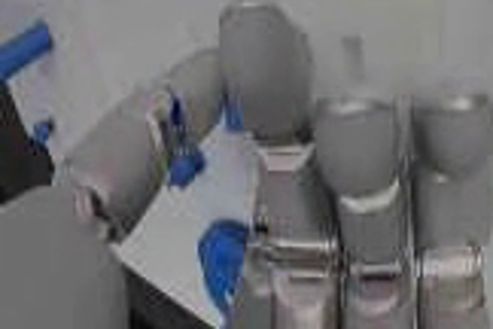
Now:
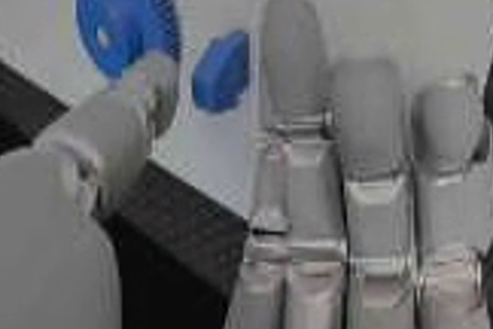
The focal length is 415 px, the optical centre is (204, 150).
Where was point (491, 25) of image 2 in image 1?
out of view
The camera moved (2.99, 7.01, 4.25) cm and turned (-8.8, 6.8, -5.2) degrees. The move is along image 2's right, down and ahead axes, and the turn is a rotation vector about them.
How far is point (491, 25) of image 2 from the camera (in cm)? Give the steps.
Match in image 1: out of view, so can't triangulate
Depth ≈ 9.3 cm
